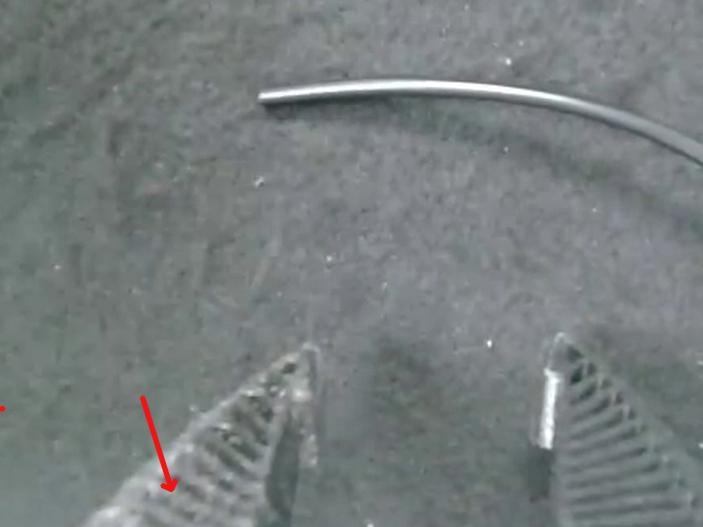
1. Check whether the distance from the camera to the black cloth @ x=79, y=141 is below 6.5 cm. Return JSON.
{"result": false}
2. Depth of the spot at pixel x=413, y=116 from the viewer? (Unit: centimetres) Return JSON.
{"result_cm": 13.8}
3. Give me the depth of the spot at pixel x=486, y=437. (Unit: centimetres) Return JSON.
{"result_cm": 13.8}
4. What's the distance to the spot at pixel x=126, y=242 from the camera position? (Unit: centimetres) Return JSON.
{"result_cm": 13.9}
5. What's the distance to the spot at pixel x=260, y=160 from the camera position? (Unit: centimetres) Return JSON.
{"result_cm": 13.9}
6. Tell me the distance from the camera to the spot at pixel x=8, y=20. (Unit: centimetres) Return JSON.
{"result_cm": 13.9}
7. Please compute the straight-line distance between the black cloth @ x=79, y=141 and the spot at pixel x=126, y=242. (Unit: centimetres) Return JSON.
{"result_cm": 2.0}
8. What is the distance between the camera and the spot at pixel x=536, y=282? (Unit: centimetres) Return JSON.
{"result_cm": 13.8}
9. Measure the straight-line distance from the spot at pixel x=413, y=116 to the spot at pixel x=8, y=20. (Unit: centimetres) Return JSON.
{"result_cm": 7.6}
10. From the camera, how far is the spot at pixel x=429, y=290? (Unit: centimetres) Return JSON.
{"result_cm": 13.8}
